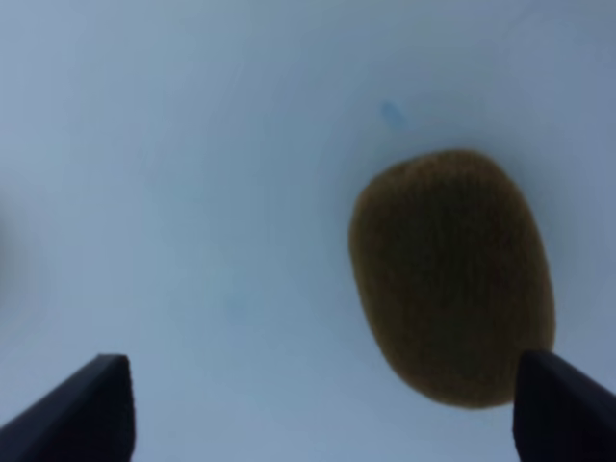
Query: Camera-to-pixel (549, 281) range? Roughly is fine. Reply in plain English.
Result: The image puts pixel (549, 281) at a depth of 22cm.
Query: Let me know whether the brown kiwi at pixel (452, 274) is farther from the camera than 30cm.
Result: No.
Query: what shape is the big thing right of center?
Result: it's a rounded oval, a bit blocky at the ends.
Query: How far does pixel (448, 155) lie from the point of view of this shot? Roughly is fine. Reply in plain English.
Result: From the lens, pixel (448, 155) is about 20cm away.
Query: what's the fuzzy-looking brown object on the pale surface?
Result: looks like a kiwi
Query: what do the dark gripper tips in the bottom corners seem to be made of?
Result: they seem to be made of black rubber or plastic.
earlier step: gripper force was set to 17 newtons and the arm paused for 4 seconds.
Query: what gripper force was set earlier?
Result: the gripper force was set to 17 newtons.
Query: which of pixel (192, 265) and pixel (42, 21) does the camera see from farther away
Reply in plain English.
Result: Of pixel (192, 265) and pixel (42, 21), the camera is farther from pixel (192, 265).
